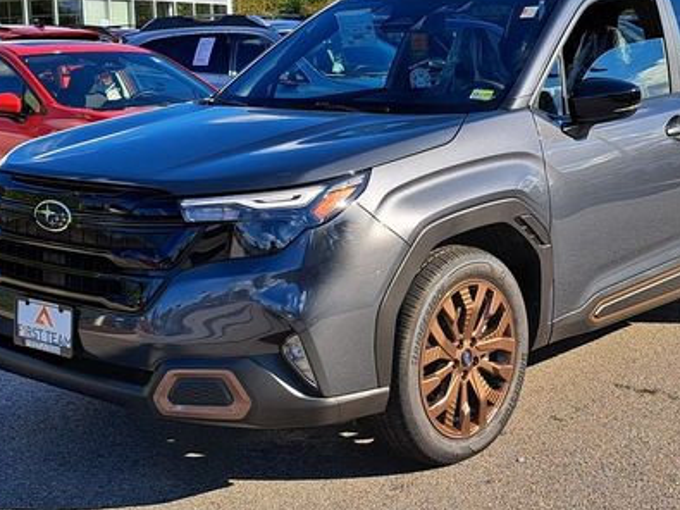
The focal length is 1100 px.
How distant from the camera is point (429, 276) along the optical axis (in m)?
3.77

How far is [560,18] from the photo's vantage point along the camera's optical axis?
4439mm

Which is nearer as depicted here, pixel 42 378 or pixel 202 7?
pixel 42 378

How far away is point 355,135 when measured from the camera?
3.85m

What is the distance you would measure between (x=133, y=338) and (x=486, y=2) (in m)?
2.20

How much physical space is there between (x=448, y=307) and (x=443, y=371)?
0.75 feet

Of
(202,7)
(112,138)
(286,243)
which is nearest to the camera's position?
(286,243)

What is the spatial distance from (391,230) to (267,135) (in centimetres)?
67

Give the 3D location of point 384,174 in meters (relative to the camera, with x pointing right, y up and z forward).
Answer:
(0.15, 0.27, 3.62)

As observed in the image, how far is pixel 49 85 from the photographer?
8.45 meters

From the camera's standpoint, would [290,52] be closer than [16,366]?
No

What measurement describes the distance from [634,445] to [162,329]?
1899 mm

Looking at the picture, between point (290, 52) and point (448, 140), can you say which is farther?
point (290, 52)

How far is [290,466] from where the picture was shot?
4.12 m

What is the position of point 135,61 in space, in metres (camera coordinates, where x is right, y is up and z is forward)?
(-1.68, 1.59, 8.97)

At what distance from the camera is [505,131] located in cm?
408

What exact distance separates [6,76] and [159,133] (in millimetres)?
5085

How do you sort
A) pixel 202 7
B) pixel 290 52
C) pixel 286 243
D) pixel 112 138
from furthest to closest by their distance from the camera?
pixel 202 7 → pixel 290 52 → pixel 112 138 → pixel 286 243

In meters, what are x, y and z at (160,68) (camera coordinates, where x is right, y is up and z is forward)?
(-1.49, 1.55, 9.08)

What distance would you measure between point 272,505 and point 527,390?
1549 millimetres

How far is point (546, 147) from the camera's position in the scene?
4.21 meters

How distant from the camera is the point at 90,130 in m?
4.41

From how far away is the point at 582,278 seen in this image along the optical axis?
173 inches
